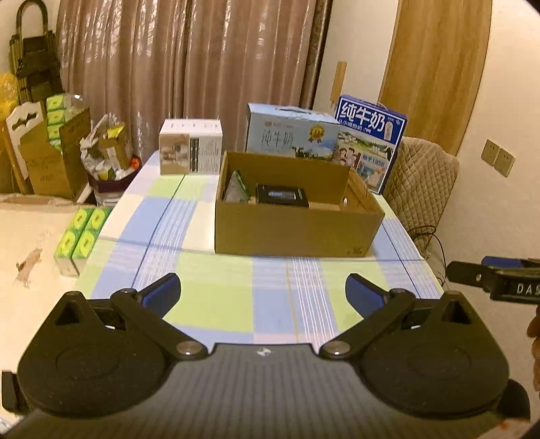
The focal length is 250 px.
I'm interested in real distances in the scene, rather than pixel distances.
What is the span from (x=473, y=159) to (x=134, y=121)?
1.975 metres

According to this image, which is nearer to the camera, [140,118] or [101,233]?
[101,233]

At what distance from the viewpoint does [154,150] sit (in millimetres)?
1663

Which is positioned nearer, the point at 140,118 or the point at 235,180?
the point at 235,180

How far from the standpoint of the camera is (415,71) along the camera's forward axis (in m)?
0.682

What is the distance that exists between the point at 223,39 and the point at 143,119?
0.757m

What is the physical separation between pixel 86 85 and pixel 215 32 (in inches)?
38.06

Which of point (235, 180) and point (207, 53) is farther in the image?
point (207, 53)

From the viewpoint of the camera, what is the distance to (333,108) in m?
1.185

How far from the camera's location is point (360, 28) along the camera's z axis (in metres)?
0.817

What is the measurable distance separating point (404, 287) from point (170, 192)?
631 mm

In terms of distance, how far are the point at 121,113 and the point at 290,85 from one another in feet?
3.825

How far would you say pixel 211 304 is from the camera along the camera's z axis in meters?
0.408

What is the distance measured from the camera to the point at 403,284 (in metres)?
0.497

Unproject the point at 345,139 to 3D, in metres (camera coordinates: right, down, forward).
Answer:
(0.266, -0.245, 0.775)

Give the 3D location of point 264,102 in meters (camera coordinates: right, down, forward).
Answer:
(0.002, -0.721, 1.510)

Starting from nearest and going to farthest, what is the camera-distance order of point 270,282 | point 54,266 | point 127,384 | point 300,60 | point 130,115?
point 127,384, point 270,282, point 54,266, point 300,60, point 130,115

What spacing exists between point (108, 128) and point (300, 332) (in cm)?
124.8

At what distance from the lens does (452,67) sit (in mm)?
653

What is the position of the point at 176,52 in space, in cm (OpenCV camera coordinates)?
(-53.0, -97.7, 123.2)

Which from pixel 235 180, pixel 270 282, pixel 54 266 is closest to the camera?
pixel 270 282

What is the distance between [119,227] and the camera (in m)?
0.513

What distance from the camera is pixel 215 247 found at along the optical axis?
19.70 inches
